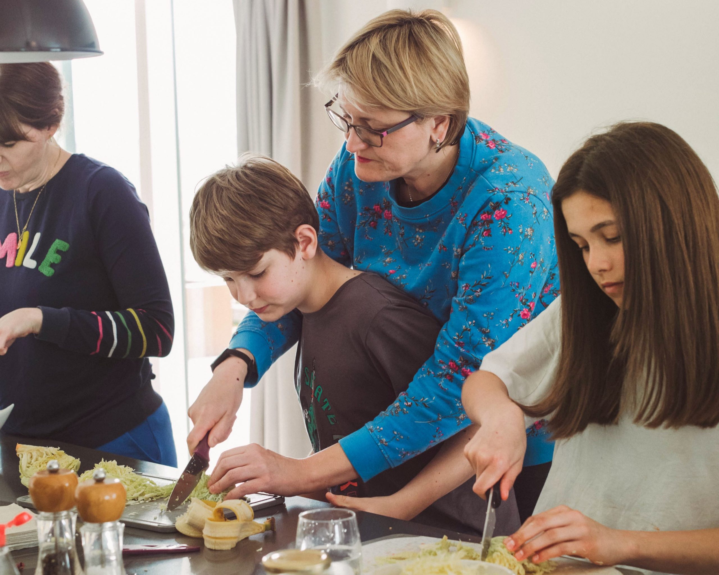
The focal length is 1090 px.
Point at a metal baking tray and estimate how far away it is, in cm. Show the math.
Pixel: (165, 518)
Edge pixels: (18, 503), (283, 501)
Span in pixels = √((283 - 18)² + (503 - 501)²) = 265 px
Real span ≈ 37.6 cm
Distance = focal length · real span / span in pixels = 1090 · 37.6 / 265 = 154.7 cm
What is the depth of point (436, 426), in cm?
163.4
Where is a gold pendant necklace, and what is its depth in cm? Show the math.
Pixel: (34, 203)
Edge pixels: (17, 244), (60, 149)
Span in pixels = √((60 - 17)² + (244 - 149)²) = 104 px
Real span ≈ 19.9 cm
Distance = focal length · real span / span in pixels = 1090 · 19.9 / 104 = 208.6 cm
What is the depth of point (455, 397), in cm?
162.9
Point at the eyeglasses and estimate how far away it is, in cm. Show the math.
Pixel: (363, 129)
Edge pixels: (329, 118), (415, 121)
Span in pixels = √((415 - 329)² + (121 - 118)²) = 86 px
Real span ≈ 13.3 cm
Distance = focal length · real span / span in pixels = 1090 · 13.3 / 86 = 168.6 cm
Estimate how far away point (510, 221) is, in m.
1.631
